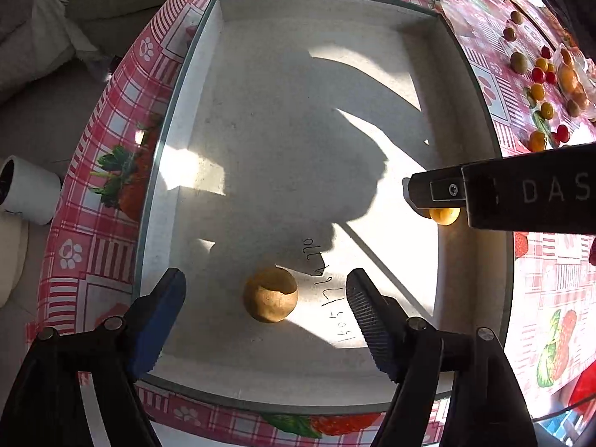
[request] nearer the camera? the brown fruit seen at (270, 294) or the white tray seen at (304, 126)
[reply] Closer: the brown fruit
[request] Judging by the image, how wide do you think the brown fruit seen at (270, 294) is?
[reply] I'd put it at 2.7 cm.
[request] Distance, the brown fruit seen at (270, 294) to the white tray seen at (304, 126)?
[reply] My estimate is 10.7 cm.
